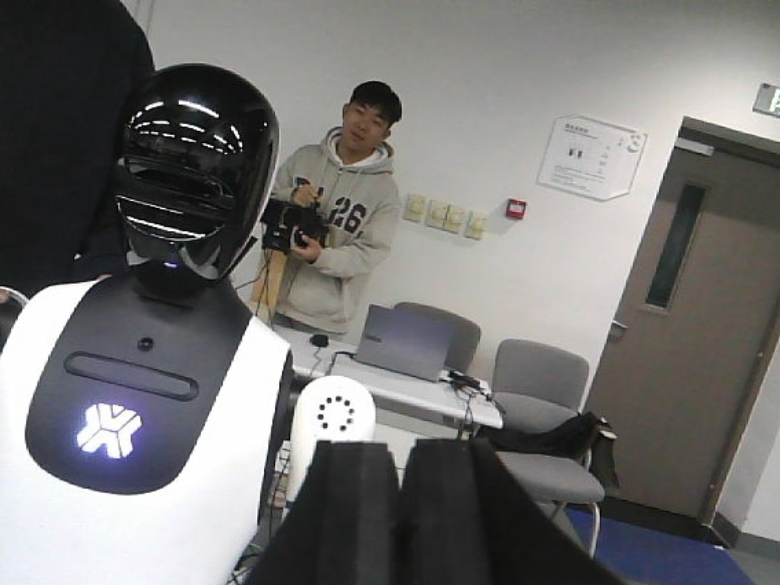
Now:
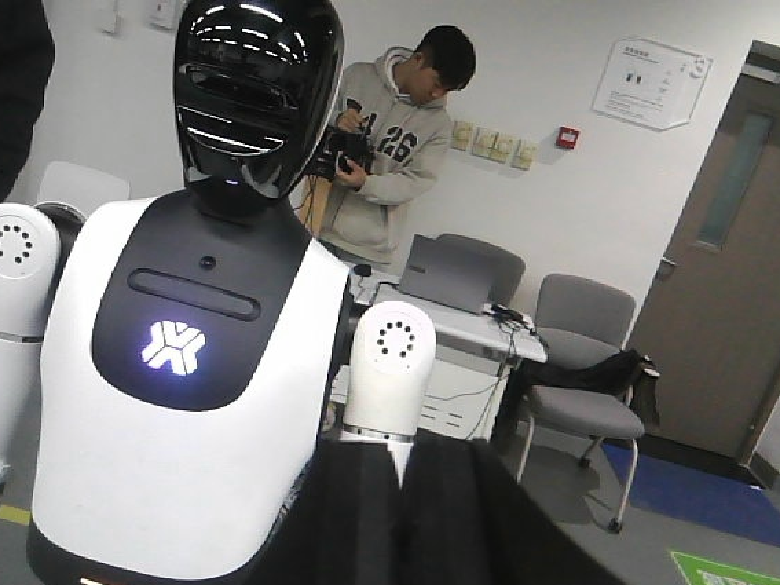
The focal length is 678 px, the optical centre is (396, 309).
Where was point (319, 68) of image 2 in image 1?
[255, 157]
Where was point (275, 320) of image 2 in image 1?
[213, 398]
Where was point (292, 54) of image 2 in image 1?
[228, 145]
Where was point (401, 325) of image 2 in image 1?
[340, 399]
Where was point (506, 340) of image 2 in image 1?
[463, 407]
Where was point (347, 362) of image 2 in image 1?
[288, 438]
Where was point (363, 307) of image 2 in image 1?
[307, 382]
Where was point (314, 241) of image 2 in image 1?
[256, 318]
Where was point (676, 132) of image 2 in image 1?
[617, 202]
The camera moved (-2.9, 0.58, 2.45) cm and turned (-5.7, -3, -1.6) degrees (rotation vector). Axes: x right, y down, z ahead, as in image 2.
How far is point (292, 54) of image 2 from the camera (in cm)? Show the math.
Same point in image 1: (228, 145)
Lens distortion: small
Corrected for the turn = (228, 145) rotated by (5.7, 3, 1.6) degrees = (266, 70)
Disparity in x = 266 - 292 = -26 px
Pixels from centre = 266 - 396 = -130 px
Depth = (focal length · move right - pixels from centre · move ahead) / disparity = (678 · (-2.9) - (-130) · 2.45) / (-26) = (-1966.2 - (-318.5)) / (-26) = -1647.7 / (-26) = 63.4 cm
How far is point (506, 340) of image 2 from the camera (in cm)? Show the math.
Same point in image 1: (463, 407)
Lens distortion: small
Corrected for the turn = (463, 407) rotated by (5.7, 3, 1.6) degrees = (496, 342)
Disparity in x = 496 - 506 = -10 px
Pixels from centre = 496 - 396 = 100 px
Depth = (focal length · move right - pixels from centre · move ahead) / disparity = (678 · (-2.9) - 100 · 2.45) / (-10) = (-1966.2 - 245) / (-10) = -2211.2 / (-10) = 221.1 cm
